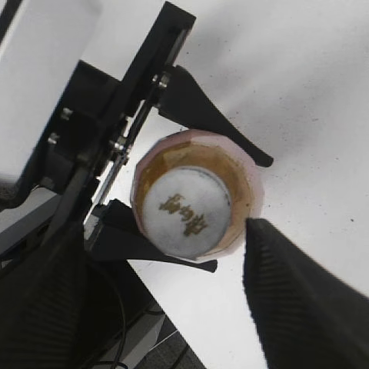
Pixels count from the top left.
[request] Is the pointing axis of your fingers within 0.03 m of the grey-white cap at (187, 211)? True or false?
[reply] True.
